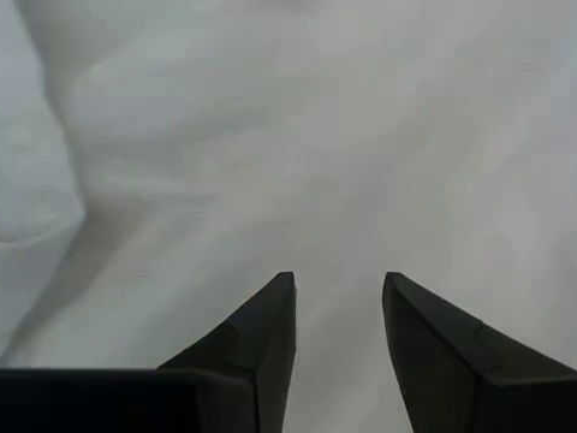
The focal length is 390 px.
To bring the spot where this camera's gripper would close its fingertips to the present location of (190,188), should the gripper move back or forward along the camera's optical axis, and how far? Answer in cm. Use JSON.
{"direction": "forward", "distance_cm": 4.6}

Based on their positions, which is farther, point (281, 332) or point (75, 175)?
point (75, 175)

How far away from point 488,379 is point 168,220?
124 millimetres

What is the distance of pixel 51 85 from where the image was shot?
160 millimetres

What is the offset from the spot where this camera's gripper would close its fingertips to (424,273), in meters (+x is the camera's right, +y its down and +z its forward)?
(0.036, 0.002, 0.034)

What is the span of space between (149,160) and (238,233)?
4.7cm

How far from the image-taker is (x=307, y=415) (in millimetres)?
135

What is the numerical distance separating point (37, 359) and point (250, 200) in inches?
3.93

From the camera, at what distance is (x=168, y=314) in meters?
0.144

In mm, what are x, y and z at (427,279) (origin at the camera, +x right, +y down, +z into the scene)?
(51, 23, 142)

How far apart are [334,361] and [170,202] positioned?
0.282 feet

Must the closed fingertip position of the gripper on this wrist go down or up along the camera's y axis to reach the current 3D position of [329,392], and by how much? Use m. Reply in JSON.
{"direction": "down", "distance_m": 0.043}

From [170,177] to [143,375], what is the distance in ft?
0.419

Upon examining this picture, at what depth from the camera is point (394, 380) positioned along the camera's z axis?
0.137 metres

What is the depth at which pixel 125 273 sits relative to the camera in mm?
148

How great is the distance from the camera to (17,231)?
0.480 ft

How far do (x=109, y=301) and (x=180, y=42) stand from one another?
0.106 meters

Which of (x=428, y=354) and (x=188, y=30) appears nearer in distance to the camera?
(x=428, y=354)

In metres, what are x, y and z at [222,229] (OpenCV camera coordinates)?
(-0.025, 0.005, 0.150)

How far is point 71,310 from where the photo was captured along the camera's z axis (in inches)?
5.88

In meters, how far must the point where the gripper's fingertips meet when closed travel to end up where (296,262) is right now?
0.039

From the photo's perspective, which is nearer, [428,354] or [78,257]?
[428,354]

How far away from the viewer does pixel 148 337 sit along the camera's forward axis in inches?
5.60

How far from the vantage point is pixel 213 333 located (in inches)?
2.72

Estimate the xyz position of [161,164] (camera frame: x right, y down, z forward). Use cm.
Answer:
(-5.0, -2.1, 15.6)
